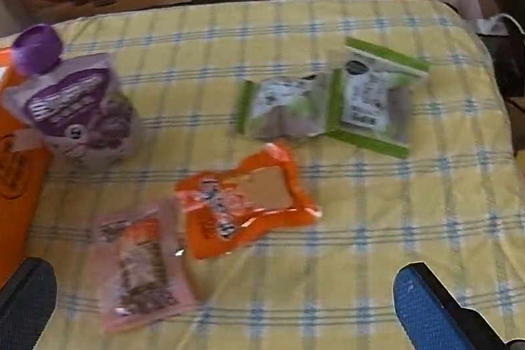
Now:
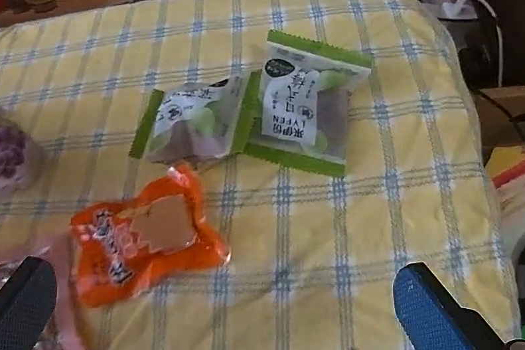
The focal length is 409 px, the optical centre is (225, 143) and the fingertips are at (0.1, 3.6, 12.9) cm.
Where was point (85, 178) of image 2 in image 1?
[185, 152]
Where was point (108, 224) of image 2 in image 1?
[214, 189]
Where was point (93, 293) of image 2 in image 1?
[201, 246]
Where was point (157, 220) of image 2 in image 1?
[258, 186]
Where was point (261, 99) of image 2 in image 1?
[343, 92]
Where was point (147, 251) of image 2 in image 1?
[252, 210]
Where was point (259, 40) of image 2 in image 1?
[334, 44]
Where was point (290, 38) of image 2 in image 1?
[362, 44]
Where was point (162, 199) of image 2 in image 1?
[261, 169]
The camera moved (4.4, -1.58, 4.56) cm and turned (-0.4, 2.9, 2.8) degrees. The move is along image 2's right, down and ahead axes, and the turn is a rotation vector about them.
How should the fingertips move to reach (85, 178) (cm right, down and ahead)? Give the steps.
Same point in image 1: (185, 152)
Lens distortion: too large to triangulate
Depth by eye ≈ 23.9 cm
Right of the camera ≈ -8.5 cm
Down from the camera ≈ 2.2 cm
From the fingertips = (right, down, depth) - fingertips = (-8.5, 2.2, 23.9) - (0.1, 3.6, 12.9) = (-8.6, -1.4, 11.0) cm
Between the fingers? no
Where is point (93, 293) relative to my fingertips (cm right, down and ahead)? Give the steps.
Same point in image 1: (201, 246)
Lens distortion: too large to triangulate
Depth by eye ≈ 19.0 cm
Right of the camera ≈ -6.7 cm
Down from the camera ≈ 7.6 cm
From the fingertips = (right, down, depth) - fingertips = (-6.7, 7.6, 19.0) - (0.1, 3.6, 12.9) = (-6.8, 4.0, 6.1) cm
Between the fingers? no
